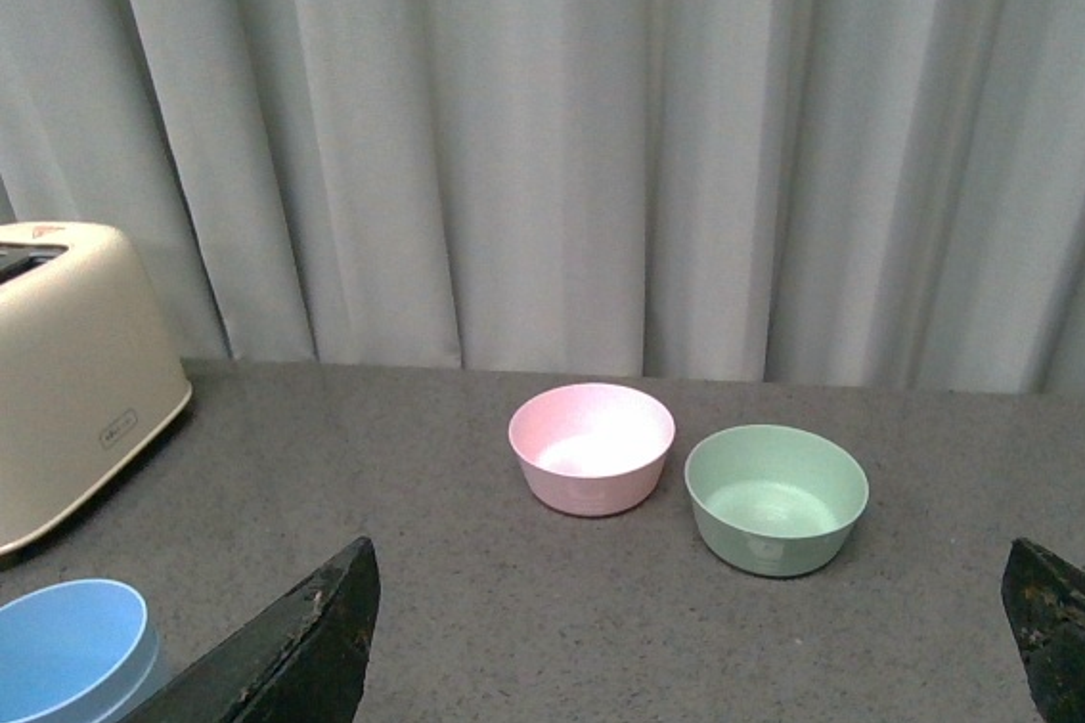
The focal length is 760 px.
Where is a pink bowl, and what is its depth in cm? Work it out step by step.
Location: (594, 440)
Opposite edges: (513, 449), (668, 449)
Apparent size = 668 - 513 = 155 px
Real size ≈ 11.4 cm
Depth = focal length · real size / apparent size = 760 · 11.4 / 155 = 55.9 cm
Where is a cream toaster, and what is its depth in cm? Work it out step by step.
Location: (90, 370)
Opposite edges: (95, 224), (95, 490)
Apparent size = 490 - 224 = 266 px
Real size ≈ 19.8 cm
Depth = focal length · real size / apparent size = 760 · 19.8 / 266 = 56.6 cm
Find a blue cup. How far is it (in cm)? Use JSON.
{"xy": [83, 660], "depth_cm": 35.8}
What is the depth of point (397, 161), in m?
0.61
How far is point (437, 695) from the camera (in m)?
0.41
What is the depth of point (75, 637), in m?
0.35
